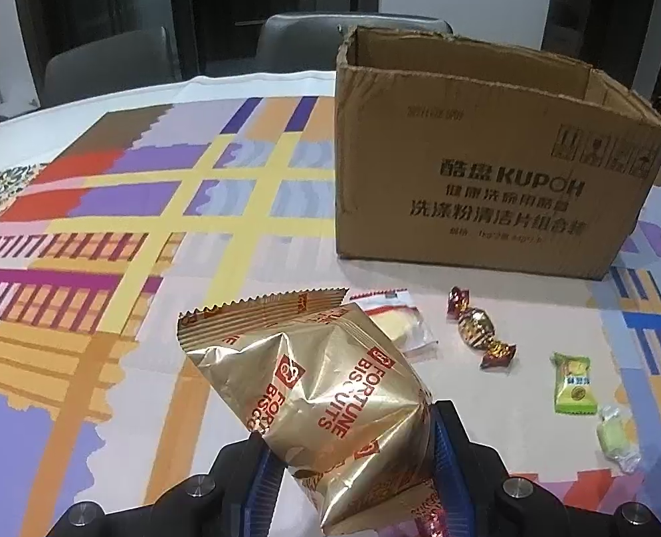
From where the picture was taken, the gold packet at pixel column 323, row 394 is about 3.5 in away.
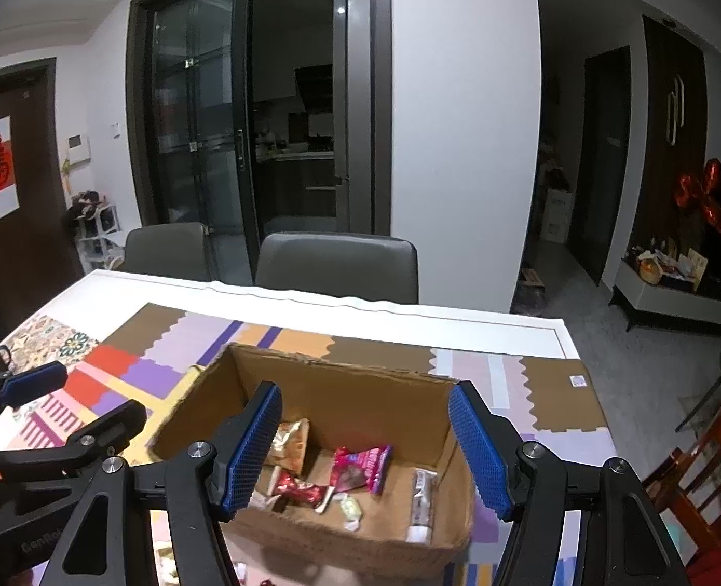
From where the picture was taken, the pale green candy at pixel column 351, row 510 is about 10.5 in away.
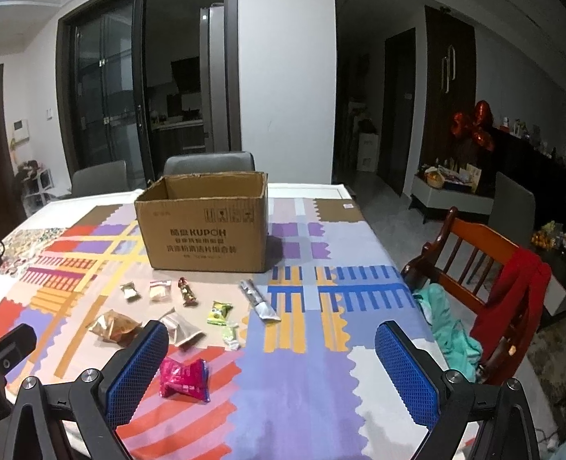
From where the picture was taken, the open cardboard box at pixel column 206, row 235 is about 16.4 in away.
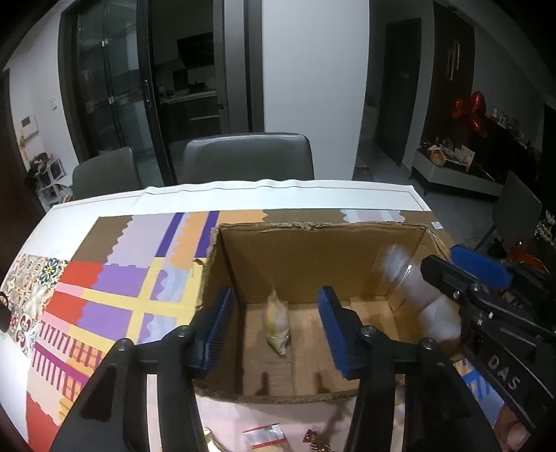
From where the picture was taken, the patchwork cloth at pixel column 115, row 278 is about 12.7 in away.
